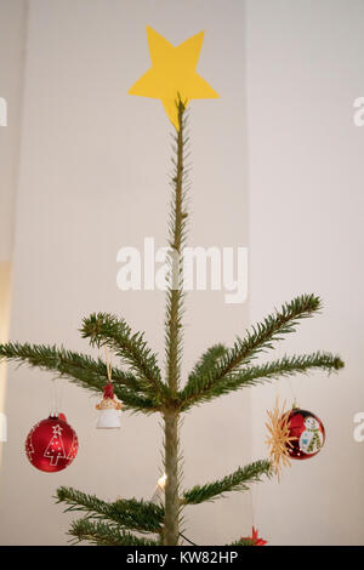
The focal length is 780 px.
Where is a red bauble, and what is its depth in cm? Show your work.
Location: (51, 444)
Edges: (41, 469), (63, 415)
Apparent size = √((63 - 41)² + (469 - 415)²) = 58 px
Actual size ≈ 6.5 cm
Distance = focal length · actual size / apparent size = 780 · 6.5 / 58 = 87.4 cm
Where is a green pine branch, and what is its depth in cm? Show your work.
Location: (266, 375)
Edges: (182, 403), (337, 357)
Apparent size = √((337 - 182)² + (403 - 357)²) = 162 px
Actual size ≈ 16.9 cm
Distance = focal length · actual size / apparent size = 780 · 16.9 / 162 = 81.4 cm
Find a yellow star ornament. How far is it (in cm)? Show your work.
Location: (174, 74)
Edges: (171, 44), (177, 129)
Apparent size = √((177 - 171)² + (129 - 44)²) = 85 px
Actual size ≈ 10.1 cm
Distance = focal length · actual size / apparent size = 780 · 10.1 / 85 = 92.7 cm
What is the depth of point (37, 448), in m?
0.86
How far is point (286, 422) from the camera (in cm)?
92.4
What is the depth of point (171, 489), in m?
0.78
